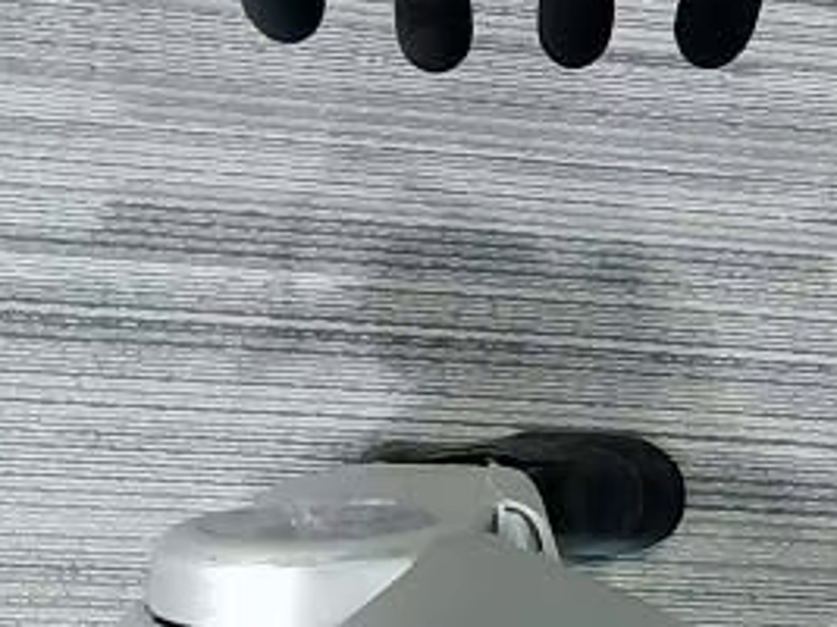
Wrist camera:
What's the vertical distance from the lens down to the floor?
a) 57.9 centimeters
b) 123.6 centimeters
a)
